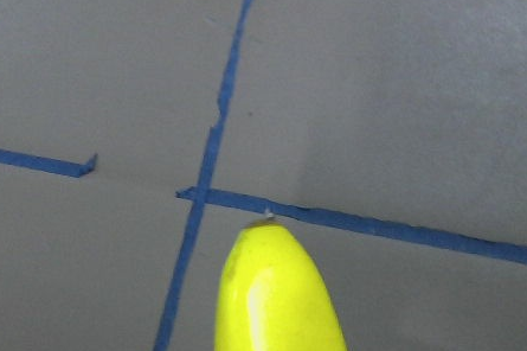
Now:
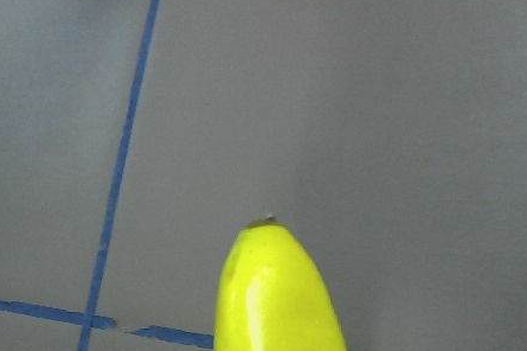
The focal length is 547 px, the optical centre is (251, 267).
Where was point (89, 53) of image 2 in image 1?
out of view
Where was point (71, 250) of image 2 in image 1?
out of view
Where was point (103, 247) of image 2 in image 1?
out of view
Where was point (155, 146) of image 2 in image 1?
out of view
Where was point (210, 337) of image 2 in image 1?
out of view
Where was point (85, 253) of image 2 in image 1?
out of view
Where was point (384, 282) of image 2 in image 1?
[16, 82]
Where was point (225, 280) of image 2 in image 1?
moved
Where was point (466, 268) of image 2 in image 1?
[75, 70]
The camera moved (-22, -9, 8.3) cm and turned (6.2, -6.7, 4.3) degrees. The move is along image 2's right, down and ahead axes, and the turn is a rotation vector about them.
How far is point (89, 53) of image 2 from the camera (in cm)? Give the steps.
Match in image 1: out of view, so can't triangulate
Estimated depth: about 50.8 cm
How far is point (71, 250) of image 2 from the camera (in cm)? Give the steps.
Match in image 1: out of view, so can't triangulate
Estimated depth: about 46.7 cm
